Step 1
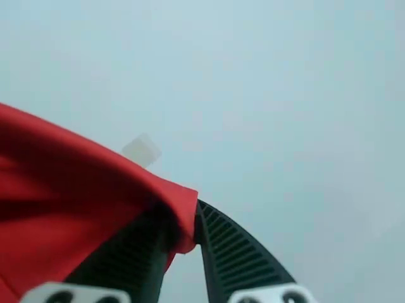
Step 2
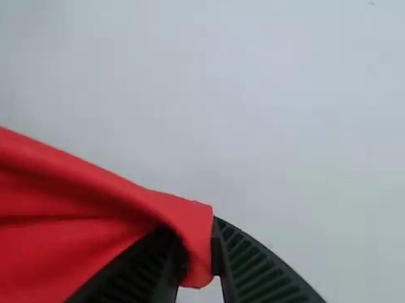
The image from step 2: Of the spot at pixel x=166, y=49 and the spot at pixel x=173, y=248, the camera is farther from the spot at pixel x=166, y=49.
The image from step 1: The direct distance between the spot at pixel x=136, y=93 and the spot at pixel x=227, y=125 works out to 11.5 cm.
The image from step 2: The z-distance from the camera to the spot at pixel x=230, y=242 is 11.4 cm.
